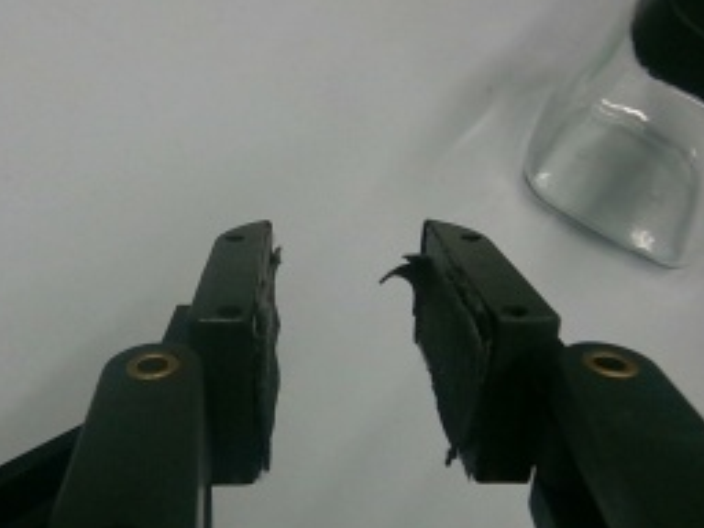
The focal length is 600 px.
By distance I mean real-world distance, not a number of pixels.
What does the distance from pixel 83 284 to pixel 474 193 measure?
0.463 feet

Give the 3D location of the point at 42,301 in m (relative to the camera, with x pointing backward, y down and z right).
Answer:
(-0.169, 0.011, -0.091)

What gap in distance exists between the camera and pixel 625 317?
21.9 cm

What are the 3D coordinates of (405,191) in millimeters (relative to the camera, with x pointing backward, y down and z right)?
(-221, -26, 19)

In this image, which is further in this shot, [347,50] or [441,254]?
[347,50]

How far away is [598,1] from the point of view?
0.31 m

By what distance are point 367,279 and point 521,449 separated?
0.12 meters

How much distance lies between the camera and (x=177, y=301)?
0.18 metres

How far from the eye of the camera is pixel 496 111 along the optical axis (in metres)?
0.25

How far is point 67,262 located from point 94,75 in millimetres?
77

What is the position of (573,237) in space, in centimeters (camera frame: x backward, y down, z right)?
(-23.1, -1.0, 8.2)

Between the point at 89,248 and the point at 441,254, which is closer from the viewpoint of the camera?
the point at 441,254

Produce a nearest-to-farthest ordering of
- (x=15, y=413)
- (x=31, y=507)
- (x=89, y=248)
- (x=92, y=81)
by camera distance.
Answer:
(x=31, y=507) < (x=15, y=413) < (x=89, y=248) < (x=92, y=81)

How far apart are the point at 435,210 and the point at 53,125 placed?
13.7 centimetres

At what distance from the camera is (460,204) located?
22.4 cm

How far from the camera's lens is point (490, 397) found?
8.0 centimetres

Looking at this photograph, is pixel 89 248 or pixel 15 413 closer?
pixel 15 413

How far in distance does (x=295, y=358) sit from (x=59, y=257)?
0.08 m

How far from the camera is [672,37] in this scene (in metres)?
0.17

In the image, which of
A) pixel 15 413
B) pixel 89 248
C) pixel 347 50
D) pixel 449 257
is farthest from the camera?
pixel 347 50

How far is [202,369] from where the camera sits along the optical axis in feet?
0.24

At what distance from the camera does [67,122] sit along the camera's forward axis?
200 mm

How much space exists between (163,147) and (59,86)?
44 millimetres
